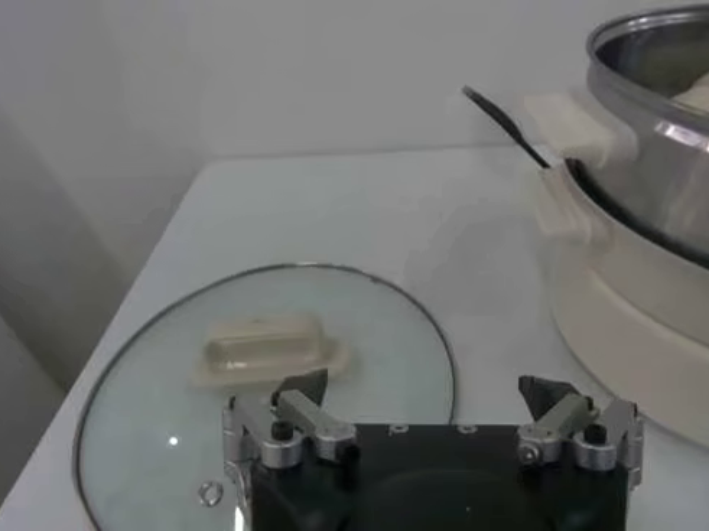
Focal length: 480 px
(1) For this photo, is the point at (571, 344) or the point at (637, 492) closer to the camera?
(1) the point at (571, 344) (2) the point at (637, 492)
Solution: 2
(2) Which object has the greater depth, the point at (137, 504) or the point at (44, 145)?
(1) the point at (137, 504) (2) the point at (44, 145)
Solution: 2
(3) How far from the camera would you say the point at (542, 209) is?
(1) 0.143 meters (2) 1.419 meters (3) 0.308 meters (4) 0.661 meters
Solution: 3
